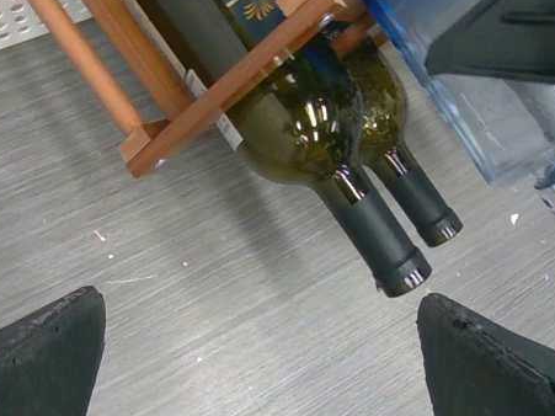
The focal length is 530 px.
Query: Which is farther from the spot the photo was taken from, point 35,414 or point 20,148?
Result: It's point 20,148.
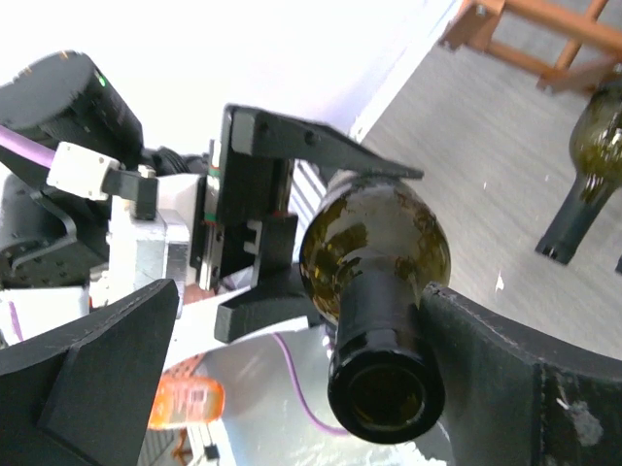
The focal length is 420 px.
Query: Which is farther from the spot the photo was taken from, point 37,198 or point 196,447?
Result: It's point 196,447.
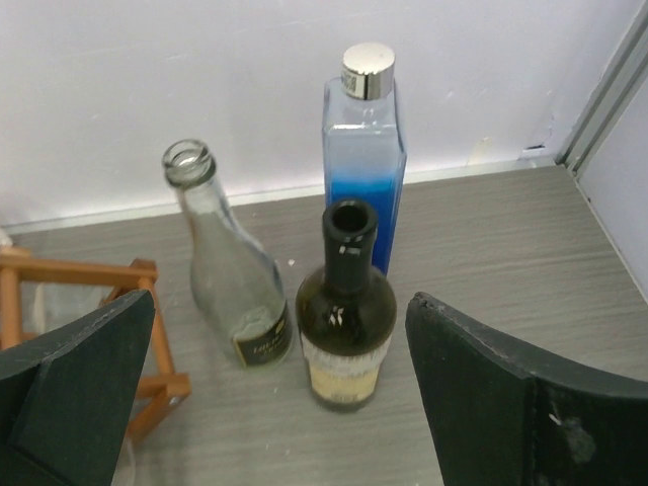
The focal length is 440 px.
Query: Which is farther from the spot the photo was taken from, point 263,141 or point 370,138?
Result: It's point 263,141.
